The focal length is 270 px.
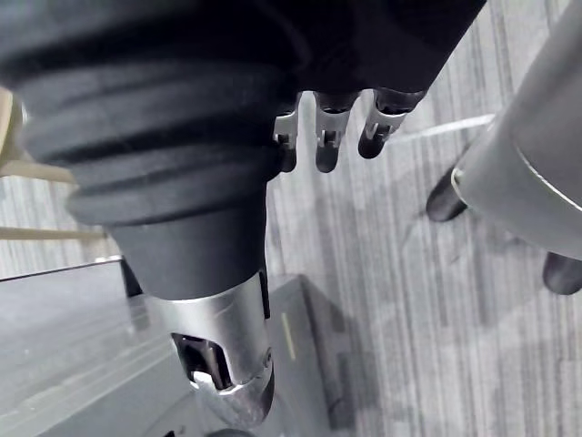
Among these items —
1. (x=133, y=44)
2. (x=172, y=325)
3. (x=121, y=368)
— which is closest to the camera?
(x=133, y=44)

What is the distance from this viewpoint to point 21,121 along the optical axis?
0.354 m

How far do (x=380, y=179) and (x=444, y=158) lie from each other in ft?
0.406

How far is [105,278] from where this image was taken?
0.710 meters

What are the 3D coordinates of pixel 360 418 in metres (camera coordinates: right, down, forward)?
(0.176, 0.439, 0.632)

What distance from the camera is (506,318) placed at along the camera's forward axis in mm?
521

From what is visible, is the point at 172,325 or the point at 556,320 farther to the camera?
the point at 556,320

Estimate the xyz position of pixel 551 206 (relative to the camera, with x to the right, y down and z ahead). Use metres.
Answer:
(0.161, -0.013, 0.164)

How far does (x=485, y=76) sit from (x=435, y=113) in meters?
0.102

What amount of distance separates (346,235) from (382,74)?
21.70 inches

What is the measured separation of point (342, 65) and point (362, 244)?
0.562 meters

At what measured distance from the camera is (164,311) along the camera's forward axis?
6.0cm

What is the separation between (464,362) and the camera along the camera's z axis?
55.3 cm

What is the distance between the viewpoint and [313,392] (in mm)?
602

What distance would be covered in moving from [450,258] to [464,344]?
17.7 centimetres

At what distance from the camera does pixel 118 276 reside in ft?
2.436

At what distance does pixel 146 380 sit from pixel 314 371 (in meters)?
0.454

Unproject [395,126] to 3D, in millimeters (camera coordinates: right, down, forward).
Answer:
(60, -56, 150)

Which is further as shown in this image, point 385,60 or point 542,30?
point 542,30

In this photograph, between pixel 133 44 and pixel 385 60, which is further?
pixel 385 60

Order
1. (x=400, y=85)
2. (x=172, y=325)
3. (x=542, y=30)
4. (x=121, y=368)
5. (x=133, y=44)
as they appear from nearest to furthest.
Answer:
(x=133, y=44)
(x=172, y=325)
(x=400, y=85)
(x=121, y=368)
(x=542, y=30)

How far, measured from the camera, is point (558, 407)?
0.496 meters

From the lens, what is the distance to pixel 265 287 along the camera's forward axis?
7.0cm
